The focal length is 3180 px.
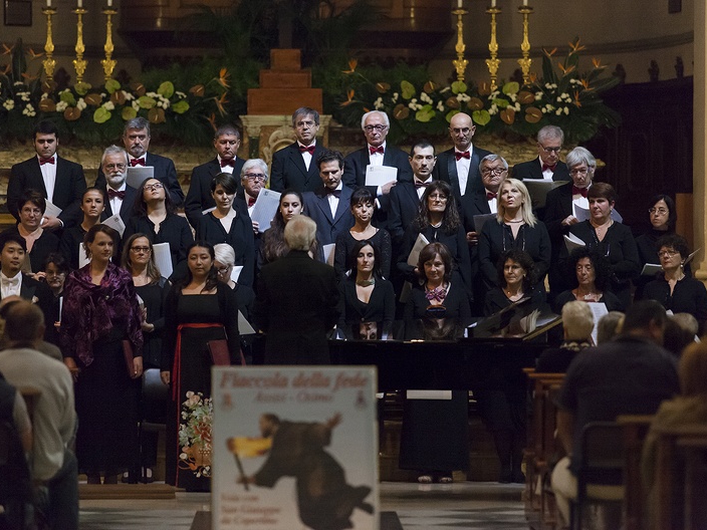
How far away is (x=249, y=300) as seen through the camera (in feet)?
59.1

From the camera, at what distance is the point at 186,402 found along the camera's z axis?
1650 centimetres

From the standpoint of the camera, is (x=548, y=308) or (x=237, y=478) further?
(x=548, y=308)

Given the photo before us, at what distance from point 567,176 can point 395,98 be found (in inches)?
110

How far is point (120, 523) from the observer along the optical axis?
48.1 feet

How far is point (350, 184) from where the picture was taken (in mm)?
20134

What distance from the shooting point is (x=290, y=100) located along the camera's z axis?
2303 centimetres

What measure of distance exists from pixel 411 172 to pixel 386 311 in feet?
7.72

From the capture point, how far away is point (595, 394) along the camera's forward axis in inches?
459

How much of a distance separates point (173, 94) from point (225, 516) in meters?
12.3

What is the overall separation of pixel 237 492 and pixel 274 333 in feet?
14.3

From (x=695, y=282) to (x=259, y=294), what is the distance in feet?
12.5

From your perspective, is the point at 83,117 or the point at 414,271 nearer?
the point at 414,271

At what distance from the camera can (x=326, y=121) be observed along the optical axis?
74.7 ft

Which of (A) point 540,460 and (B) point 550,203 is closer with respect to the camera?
(A) point 540,460

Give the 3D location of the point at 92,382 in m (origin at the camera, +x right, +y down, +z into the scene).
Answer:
(-1.36, 0.62, 16.63)

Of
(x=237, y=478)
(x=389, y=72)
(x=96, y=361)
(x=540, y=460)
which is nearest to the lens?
(x=237, y=478)

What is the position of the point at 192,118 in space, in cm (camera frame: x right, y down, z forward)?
(-118, -107, 2321)

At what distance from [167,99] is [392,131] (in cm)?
167

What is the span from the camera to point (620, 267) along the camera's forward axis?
18564 millimetres

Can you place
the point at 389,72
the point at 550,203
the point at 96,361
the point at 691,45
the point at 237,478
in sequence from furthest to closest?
the point at 691,45, the point at 389,72, the point at 550,203, the point at 96,361, the point at 237,478

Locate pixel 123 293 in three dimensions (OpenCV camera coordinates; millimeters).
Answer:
(-1212, 151, 16708)

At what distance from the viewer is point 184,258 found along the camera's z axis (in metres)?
18.7
